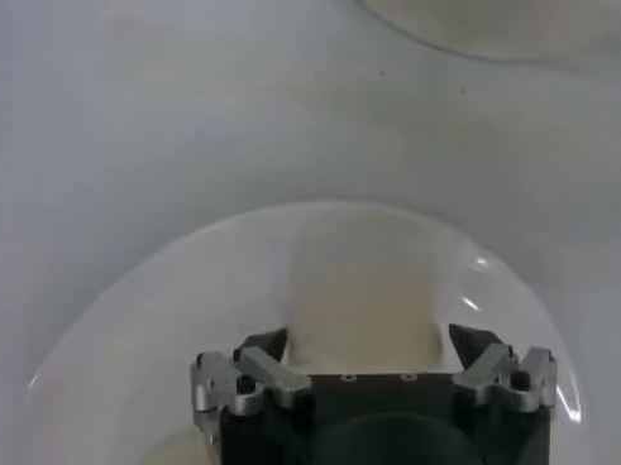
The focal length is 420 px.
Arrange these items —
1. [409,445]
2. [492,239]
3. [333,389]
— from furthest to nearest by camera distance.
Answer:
[492,239] > [333,389] > [409,445]

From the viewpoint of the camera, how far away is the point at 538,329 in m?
0.23

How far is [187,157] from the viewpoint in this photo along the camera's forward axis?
229mm

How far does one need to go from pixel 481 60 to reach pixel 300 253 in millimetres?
163

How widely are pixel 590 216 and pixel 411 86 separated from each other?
148mm

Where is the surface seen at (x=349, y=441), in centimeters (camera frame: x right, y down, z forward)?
(1.2, 6.5, 12.8)

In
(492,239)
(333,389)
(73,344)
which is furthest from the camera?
(492,239)

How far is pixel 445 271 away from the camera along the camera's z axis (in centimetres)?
23.3

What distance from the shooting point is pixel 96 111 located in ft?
0.73

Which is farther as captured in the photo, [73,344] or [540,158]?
[540,158]

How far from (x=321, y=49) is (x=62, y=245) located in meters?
0.17

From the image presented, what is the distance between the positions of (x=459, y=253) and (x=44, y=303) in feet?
0.72

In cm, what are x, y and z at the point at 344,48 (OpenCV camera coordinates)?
(2.0, -10.5, 23.9)

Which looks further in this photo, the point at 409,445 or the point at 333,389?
the point at 333,389

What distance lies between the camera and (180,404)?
22.3cm

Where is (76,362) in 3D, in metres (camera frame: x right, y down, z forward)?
(-0.112, 0.063, 0.210)

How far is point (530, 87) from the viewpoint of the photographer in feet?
0.83

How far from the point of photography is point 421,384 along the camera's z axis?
0.500 feet

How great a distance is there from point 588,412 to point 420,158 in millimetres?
205

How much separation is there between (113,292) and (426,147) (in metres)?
0.19

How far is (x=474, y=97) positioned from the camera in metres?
0.25

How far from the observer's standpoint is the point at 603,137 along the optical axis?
26.1 centimetres

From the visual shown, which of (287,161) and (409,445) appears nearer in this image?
(409,445)
